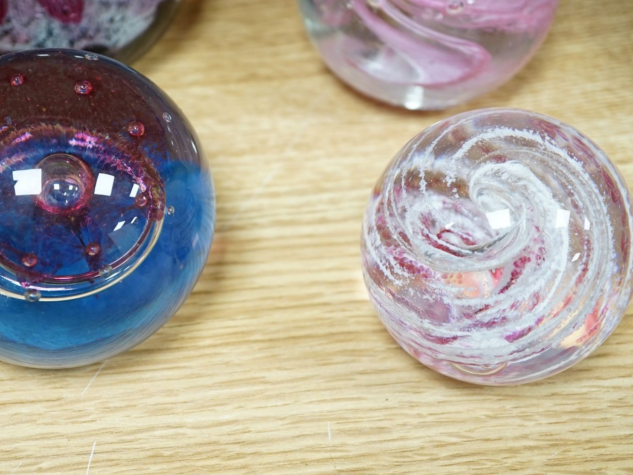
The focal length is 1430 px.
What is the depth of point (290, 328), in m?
0.391
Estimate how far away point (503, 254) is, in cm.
34.9
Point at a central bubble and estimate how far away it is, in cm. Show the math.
Pixel: (64, 183)
Opposite edges: (58, 212), (69, 154)
Apparent span = √((69 - 58)² + (212 - 154)²) = 59 px
Real span ≈ 1.4 cm
Distance from the camera = focal length · real span / apparent span = 1430 · 1.4 / 59 = 33.9 cm
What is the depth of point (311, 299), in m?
0.396
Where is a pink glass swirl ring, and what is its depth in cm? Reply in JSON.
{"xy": [500, 247], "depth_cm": 35.0}
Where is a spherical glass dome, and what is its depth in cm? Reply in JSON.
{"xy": [53, 207], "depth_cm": 34.5}
